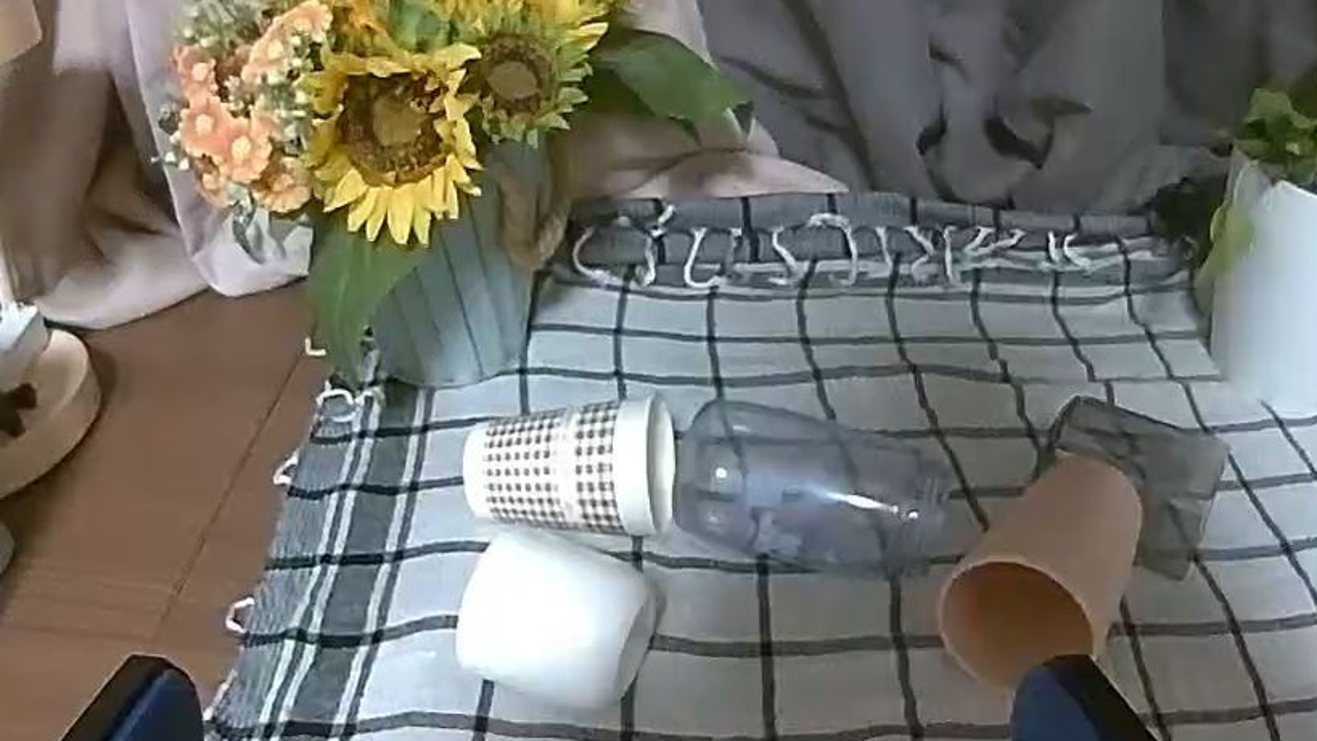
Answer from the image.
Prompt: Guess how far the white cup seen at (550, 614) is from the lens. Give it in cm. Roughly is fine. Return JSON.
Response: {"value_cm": 37}

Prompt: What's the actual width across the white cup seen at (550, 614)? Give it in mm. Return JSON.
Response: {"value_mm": 74}

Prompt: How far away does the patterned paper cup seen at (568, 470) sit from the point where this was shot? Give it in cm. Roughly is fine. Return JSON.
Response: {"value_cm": 46}

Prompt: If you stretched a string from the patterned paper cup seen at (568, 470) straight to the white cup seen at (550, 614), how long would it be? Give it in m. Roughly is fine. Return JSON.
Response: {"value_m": 0.10}

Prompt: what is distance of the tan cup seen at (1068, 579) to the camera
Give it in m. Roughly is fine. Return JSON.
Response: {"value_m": 0.35}

